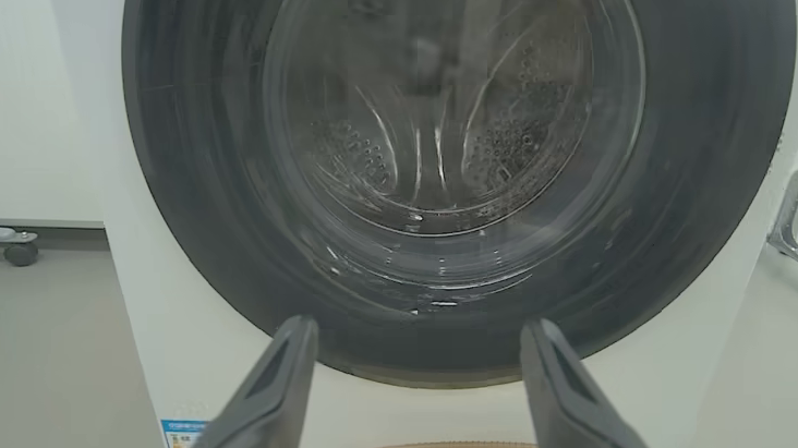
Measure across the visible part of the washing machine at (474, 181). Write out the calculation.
Physical size ≈ 55.7 cm
Edge pixels: (99, 181), (784, 181)
Apparent size = 784 - 99 = 685 px
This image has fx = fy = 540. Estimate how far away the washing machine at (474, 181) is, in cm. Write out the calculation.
Depth = focal length * physical size / apparent size = 540 * 55.7 / 685 = 43.9 cm
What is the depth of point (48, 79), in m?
0.997
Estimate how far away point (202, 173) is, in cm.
40.5
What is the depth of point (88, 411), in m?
0.750
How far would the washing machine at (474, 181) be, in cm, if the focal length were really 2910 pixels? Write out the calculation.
Depth = focal length * physical size / apparent size = 2910 * 55.7 / 685 = 236.6 cm
